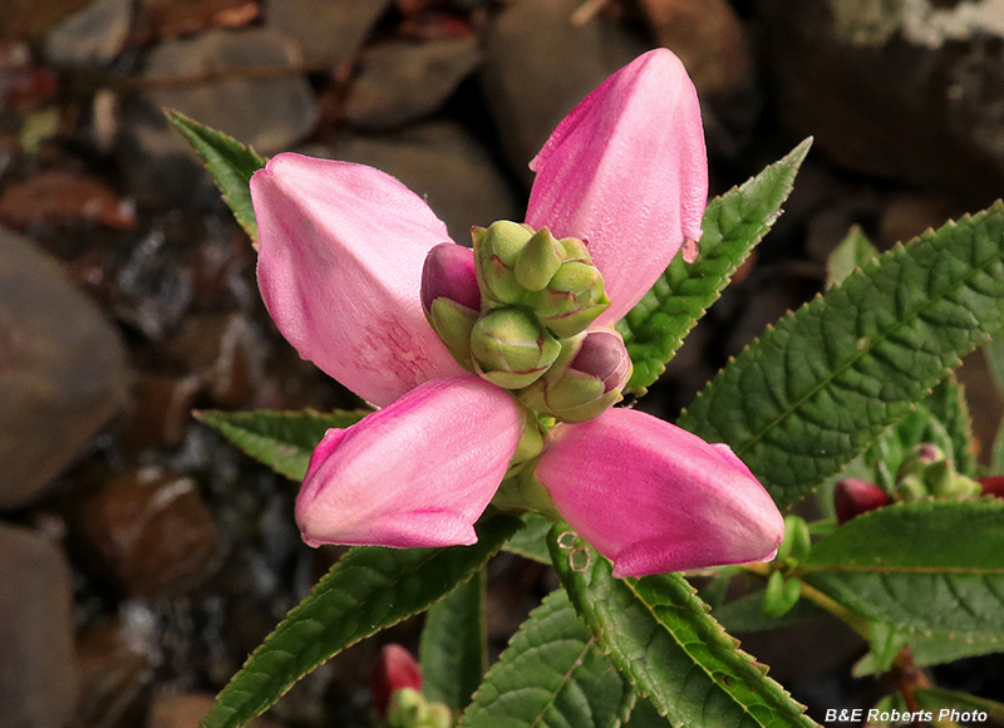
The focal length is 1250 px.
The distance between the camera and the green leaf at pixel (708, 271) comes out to 144 millimetres.
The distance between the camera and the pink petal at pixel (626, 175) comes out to 119 millimetres.
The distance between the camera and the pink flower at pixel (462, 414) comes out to 114 millimetres.
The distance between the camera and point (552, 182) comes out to 121 millimetres.
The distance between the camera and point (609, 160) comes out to 118 millimetres.
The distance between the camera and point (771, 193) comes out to 146 millimetres.
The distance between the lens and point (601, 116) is 119 millimetres.
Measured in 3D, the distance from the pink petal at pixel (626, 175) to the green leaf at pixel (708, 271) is 28 millimetres.
